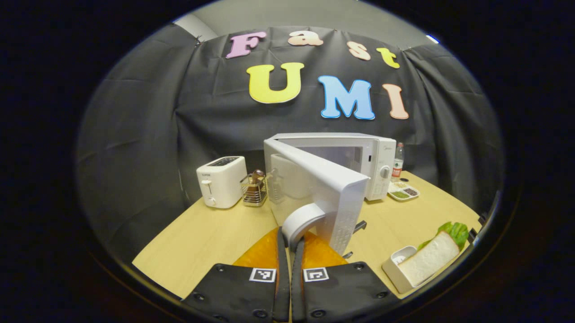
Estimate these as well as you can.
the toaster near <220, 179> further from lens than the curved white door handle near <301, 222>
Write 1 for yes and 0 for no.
1
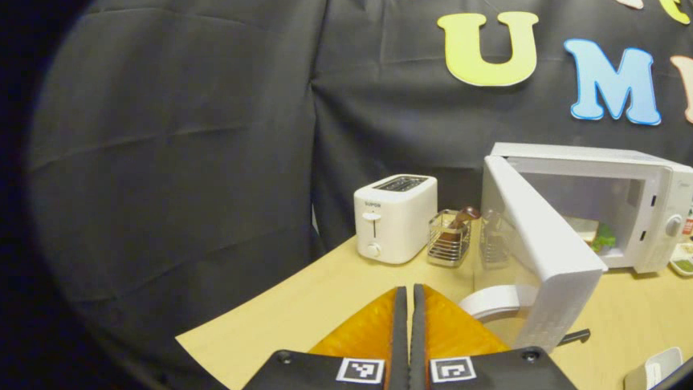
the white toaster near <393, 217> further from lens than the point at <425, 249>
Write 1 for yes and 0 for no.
0
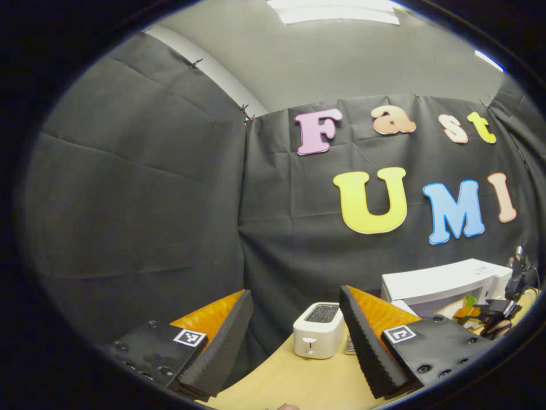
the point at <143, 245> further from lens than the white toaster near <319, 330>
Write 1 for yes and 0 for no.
1
